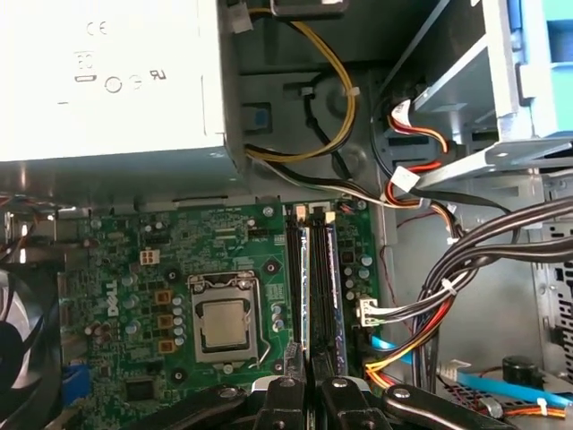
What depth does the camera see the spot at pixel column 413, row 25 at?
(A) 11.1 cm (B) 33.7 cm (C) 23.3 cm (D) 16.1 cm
(C) 23.3 cm
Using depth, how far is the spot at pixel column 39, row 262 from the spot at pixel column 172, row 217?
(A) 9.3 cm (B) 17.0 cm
(A) 9.3 cm
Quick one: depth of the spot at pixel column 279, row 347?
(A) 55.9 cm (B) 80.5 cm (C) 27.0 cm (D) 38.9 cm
(C) 27.0 cm
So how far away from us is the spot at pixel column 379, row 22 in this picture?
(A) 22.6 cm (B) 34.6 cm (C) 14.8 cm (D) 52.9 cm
(A) 22.6 cm
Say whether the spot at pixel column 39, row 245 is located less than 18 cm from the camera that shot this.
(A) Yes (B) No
(B) No
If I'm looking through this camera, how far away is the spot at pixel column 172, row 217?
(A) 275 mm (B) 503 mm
(A) 275 mm
